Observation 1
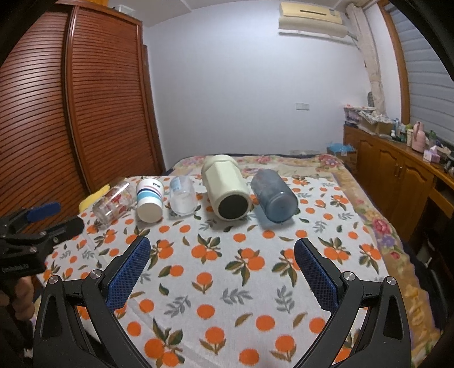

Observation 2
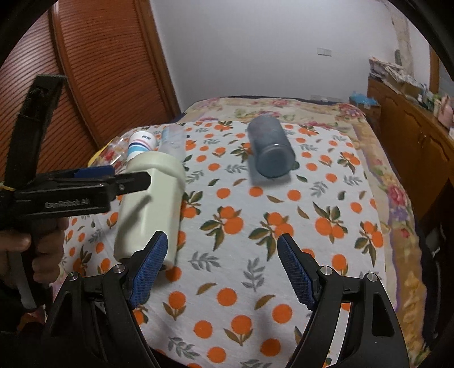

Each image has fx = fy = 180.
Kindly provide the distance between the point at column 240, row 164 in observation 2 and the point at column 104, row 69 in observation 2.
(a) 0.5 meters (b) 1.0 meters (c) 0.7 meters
(b)
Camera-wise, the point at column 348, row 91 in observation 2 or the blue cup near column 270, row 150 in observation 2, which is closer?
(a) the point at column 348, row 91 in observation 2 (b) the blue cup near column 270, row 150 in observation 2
(b)
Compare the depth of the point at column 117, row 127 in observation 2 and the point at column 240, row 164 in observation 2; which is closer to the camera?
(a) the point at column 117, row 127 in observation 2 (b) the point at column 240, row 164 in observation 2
(b)
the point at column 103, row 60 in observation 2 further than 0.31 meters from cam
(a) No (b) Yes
(b)
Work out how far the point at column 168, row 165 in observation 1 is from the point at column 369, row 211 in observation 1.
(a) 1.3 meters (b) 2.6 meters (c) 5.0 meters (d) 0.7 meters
(b)
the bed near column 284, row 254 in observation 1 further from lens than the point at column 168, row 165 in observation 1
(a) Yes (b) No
(b)
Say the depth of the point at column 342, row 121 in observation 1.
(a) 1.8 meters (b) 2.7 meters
(a)
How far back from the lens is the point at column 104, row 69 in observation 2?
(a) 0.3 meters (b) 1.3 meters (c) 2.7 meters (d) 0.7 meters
(d)
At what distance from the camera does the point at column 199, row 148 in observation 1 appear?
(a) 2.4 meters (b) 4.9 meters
(a)
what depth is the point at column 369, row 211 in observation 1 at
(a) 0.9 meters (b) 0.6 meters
(b)
